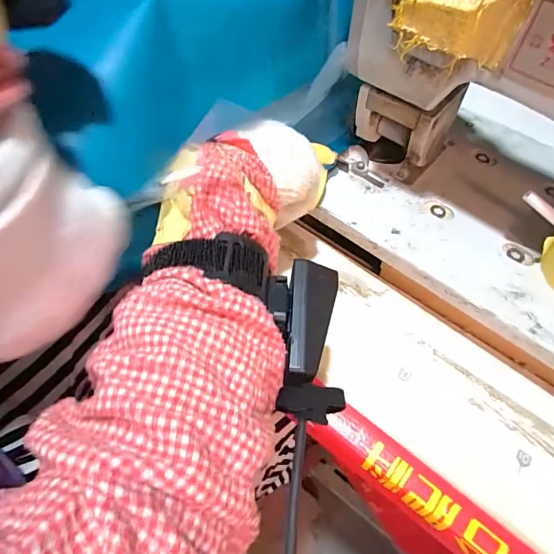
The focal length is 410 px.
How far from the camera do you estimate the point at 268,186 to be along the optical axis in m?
0.261

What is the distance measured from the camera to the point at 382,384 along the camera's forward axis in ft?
1.078

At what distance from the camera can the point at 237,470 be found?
0.510 feet

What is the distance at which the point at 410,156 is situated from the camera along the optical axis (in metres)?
0.355

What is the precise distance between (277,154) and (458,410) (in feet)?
0.792

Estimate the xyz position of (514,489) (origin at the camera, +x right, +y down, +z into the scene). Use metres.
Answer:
(0.170, 0.150, 0.286)

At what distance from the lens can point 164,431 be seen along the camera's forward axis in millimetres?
143

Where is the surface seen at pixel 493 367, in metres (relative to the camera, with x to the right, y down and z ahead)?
(0.184, 0.076, 0.337)

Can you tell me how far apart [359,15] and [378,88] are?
2.33 inches

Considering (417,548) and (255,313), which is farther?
(417,548)

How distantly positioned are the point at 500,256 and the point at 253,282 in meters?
0.241

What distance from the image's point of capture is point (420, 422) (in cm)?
31.1

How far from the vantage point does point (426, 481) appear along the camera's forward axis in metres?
0.286

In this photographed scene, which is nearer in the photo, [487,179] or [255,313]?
[255,313]

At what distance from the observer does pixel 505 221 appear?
357 mm

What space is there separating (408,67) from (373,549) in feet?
3.193

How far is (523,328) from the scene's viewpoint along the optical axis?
0.297m

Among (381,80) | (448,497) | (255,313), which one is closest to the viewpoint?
(255,313)

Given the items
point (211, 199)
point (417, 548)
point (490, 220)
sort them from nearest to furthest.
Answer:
1. point (211, 199)
2. point (490, 220)
3. point (417, 548)

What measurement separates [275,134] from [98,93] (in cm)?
11.8

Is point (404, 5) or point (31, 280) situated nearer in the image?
point (31, 280)

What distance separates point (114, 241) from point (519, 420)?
319 millimetres

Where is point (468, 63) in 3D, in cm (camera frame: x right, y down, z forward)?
(12.7, -14.2, 25.5)
